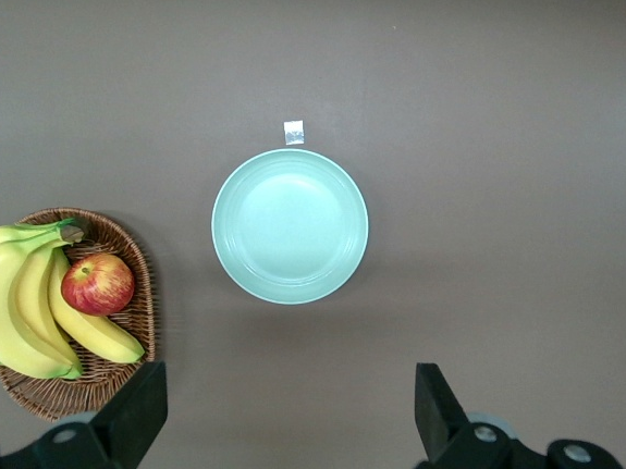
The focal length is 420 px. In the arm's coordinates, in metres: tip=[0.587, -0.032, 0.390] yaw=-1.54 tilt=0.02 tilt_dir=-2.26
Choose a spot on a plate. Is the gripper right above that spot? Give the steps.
Plate: pixel (290, 219)
Where the gripper would land: (307, 230)
Offset right in the image ≈ -0.022 m
Offset up in the image ≈ 0.016 m
Image right, in the arm's axes = (cos(yaw), sin(yaw)) = (cos(-1.54), sin(-1.54)) = (0.031, -1.000)
Image up, in the arm's axes = (-sin(yaw), cos(yaw)) = (1.000, 0.031)
Move = offset right * image right + offset up * image up = -0.022 * (0.031, -1.000) + 0.016 * (1.000, 0.031) = (0.015, 0.022) m
Target = tip + move = (0.587, -0.032) + (0.015, 0.022) = (0.602, -0.010) m
Length of the move = sqrt(0.015^2 + 0.022^2) = 0.027 m
Lined up (within 0.02 m)? 0.027 >= 0.02, so no
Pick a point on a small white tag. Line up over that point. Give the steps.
Small white tag: pixel (292, 126)
Where the gripper would land: (307, 230)
Offset right in the image ≈ -0.017 m
Offset up in the image ≈ 0.134 m
Image right, in the arm's axes = (cos(yaw), sin(yaw)) = (cos(-1.54), sin(-1.54)) = (0.031, -1.000)
Image up, in the arm's axes = (-sin(yaw), cos(yaw)) = (1.000, 0.031)
Move = offset right * image right + offset up * image up = -0.017 * (0.031, -1.000) + 0.134 * (1.000, 0.031) = (0.133, 0.021) m
Target = tip + move = (0.587, -0.032) + (0.133, 0.021) = (0.720, -0.011) m
Length of the move = sqrt(0.133^2 + 0.021^2) = 0.135 m
Already lined up (within 0.02 m)? 0.135 >= 0.02, so no
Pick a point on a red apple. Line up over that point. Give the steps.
Red apple: pixel (99, 281)
Where the gripper would land: (307, 230)
Offset right in the image ≈ -0.234 m
Offset up in the image ≈ -0.043 m
Image right, in the arm's axes = (cos(yaw), sin(yaw)) = (cos(-1.54), sin(-1.54)) = (0.031, -1.000)
Image up, in the arm's axes = (-sin(yaw), cos(yaw)) = (1.000, 0.031)
Move = offset right * image right + offset up * image up = -0.234 * (0.031, -1.000) + (-0.043) * (1.000, 0.031) = (-0.050, 0.233) m
Target = tip + move = (0.587, -0.032) + (-0.050, 0.233) = (0.537, 0.201) m
Length of the move = sqrt((-0.050)^2 + 0.233^2) = 0.238 m
Already lined up (within 0.02 m)? 0.238 >= 0.02, so no
